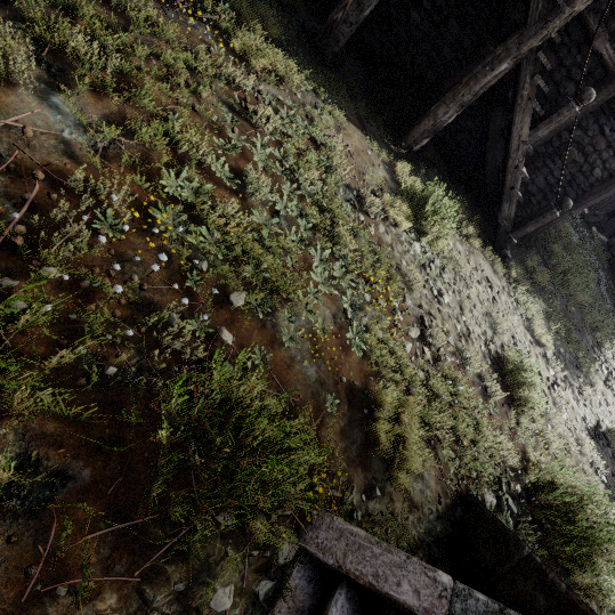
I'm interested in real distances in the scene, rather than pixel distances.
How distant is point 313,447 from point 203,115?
354 centimetres

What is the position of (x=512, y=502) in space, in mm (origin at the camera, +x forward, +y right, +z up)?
(4599, 2735, -2597)

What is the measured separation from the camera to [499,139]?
29.6 feet

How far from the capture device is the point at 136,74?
3479 millimetres

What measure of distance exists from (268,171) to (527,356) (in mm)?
6324

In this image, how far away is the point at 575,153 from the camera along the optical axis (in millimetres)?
8927

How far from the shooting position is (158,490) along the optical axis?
2.21 meters

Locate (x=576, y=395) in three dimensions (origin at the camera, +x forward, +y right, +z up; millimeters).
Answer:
(8654, 6730, -2201)

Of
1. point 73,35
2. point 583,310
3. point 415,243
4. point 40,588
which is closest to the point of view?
point 40,588

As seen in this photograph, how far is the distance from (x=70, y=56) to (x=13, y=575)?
3660 millimetres

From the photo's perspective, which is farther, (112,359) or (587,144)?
(587,144)

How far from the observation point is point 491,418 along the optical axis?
5.07 meters

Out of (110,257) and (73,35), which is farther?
(73,35)

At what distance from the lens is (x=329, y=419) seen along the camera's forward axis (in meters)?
3.30

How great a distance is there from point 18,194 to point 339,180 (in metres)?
3.87

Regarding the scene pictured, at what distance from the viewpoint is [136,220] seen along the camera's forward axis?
2.94 m

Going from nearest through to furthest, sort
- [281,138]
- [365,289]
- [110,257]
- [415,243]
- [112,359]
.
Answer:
[112,359] → [110,257] → [365,289] → [281,138] → [415,243]

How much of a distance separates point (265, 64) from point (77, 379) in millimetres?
4972

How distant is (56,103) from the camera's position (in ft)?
9.73

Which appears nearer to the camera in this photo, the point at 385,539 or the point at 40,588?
the point at 40,588

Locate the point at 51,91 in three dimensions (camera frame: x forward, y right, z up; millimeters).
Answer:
(2985, -1946, 1643)

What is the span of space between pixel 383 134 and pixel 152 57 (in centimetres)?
455

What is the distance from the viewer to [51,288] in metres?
2.36
